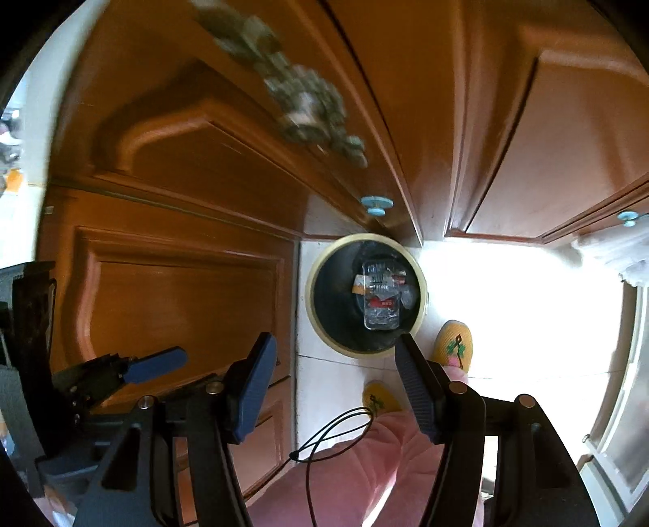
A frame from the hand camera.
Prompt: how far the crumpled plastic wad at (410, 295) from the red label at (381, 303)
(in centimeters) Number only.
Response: 7.8

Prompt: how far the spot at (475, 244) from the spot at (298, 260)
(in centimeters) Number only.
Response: 52.9

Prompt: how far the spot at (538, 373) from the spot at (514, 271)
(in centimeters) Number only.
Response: 31.5

